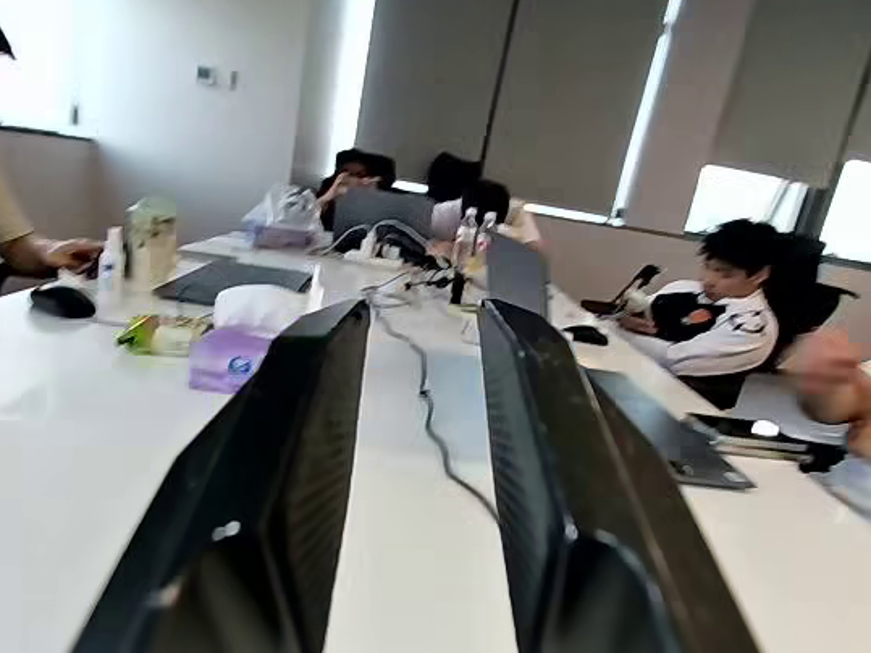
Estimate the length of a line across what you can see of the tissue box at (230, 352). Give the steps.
Real size ≈ 7.5 cm
Edges: (225, 391), (234, 327)
Size in the image = sqrt((234 - 225)^2 + (391 - 327)^2) = 65 px
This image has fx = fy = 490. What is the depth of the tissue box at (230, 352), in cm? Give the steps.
Depth = focal length * real size / size in the image = 490 * 7.5 / 65 = 56.5 cm
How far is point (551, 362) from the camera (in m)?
0.07
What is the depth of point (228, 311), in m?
0.62
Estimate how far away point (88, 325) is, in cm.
70.3
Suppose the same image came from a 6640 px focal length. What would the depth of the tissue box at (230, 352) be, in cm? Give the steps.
Depth = focal length * real size / size in the image = 6640 * 7.5 / 65 = 766.2 cm
